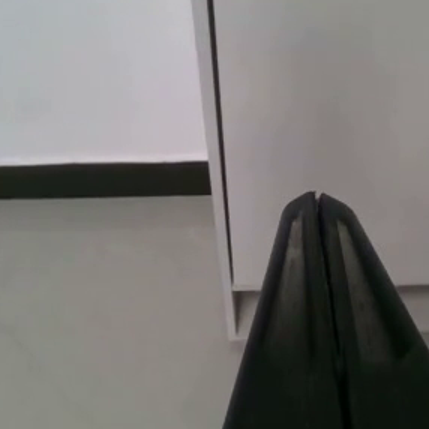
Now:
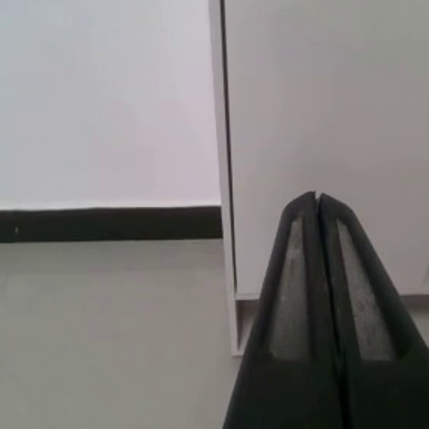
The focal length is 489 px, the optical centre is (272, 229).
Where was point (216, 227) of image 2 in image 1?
[207, 185]
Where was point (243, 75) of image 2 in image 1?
[234, 37]
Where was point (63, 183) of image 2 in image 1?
[30, 136]
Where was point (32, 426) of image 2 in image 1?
[7, 420]
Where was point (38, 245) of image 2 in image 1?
[9, 203]
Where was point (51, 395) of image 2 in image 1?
[28, 383]
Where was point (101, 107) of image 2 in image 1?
[65, 46]
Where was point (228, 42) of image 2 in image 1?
out of view
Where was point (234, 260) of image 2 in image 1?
[228, 254]
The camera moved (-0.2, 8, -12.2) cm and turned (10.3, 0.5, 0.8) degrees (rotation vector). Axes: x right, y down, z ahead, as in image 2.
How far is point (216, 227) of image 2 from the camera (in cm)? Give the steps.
In image 1: (207, 185)
Lens distortion: small
Without the rotation = (207, 185) rotated by (-10.3, -0.5, -0.8) degrees = (203, 274)
Disparity in y = 274 - 227 = 47 px
Pixels from centre = 274 - 229 = 45 px
Depth = (focal length · move down - pixels from centre · move ahead) / disparity = (489 · 8 - 45 · (-12.2)) / 47 = (3912 - (-549)) / 47 = 4461 / 47 = 94.9 cm
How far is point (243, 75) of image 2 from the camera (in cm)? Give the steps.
In image 1: (234, 37)
Lens distortion: small
Without the rotation = (234, 37) rotated by (-10.3, -0.5, -0.8) degrees = (230, 133)
Disparity in y = 133 - 75 = 58 px
Pixels from centre = 133 - 229 = -96 px
Depth = (focal length · move down - pixels from centre · move ahead) / disparity = (489 · 8 - (-96) · (-12.2)) / 58 = (3912 - 1171.2) / 58 = 2740.8 / 58 = 47.3 cm
